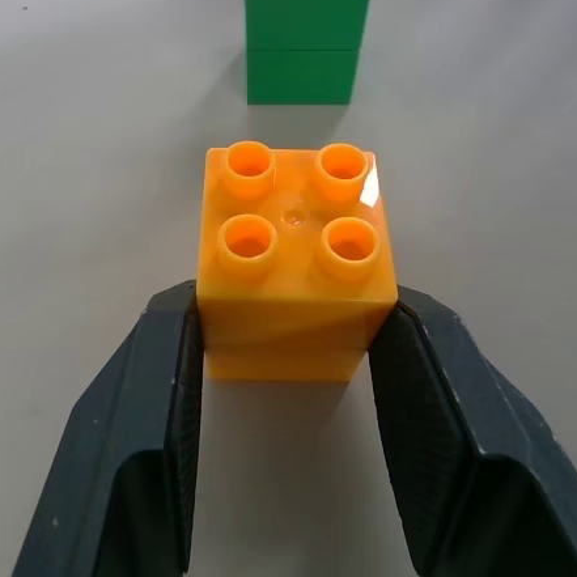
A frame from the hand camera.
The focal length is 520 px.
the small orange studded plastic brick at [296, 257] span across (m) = 0.032
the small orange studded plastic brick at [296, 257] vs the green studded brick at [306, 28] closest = small orange studded plastic brick
